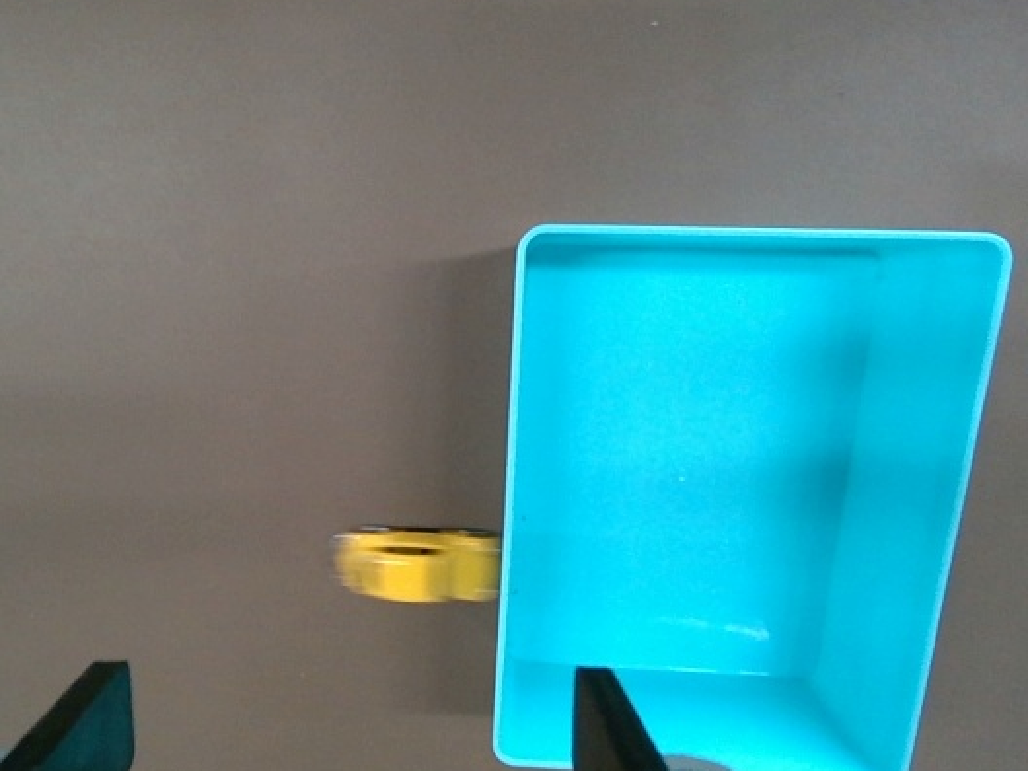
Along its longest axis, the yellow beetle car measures 0.12 metres.
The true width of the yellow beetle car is 0.05 metres.
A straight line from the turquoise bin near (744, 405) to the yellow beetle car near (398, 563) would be 0.25 metres long.
